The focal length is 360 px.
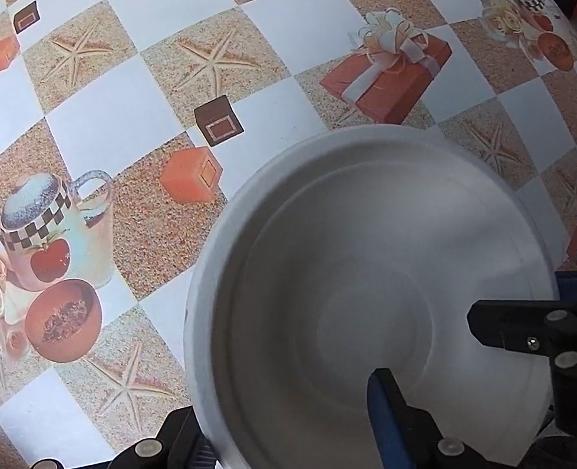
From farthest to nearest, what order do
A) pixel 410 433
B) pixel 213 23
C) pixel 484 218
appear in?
pixel 213 23
pixel 484 218
pixel 410 433

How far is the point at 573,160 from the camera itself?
0.736ft

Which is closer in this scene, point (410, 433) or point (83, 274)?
point (410, 433)

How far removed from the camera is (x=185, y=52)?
0.595 feet

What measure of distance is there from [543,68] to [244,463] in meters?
0.332

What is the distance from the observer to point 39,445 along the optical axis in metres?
0.150

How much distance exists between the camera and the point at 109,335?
0.539 feet

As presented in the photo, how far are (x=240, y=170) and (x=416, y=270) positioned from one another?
3.82 inches

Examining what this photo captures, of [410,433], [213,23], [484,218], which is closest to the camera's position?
[410,433]

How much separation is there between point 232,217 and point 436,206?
8.0cm

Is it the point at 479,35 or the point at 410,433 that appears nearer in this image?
the point at 410,433

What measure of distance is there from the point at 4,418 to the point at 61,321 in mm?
81

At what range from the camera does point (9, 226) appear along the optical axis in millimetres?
157

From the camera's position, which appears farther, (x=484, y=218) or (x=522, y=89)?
(x=522, y=89)

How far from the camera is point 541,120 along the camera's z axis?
0.218m

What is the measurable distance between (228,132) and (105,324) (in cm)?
11.5

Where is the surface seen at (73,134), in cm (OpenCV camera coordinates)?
(-11.5, -5.7, 16.7)

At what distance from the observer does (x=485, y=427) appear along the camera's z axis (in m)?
0.118

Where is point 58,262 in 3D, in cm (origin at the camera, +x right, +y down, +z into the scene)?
(-11.9, 1.1, 16.1)

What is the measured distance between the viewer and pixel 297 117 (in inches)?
7.41

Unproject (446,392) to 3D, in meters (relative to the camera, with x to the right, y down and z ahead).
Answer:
(0.066, 0.064, 0.132)

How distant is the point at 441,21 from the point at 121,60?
206 millimetres

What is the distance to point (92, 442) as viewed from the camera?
15.6 cm
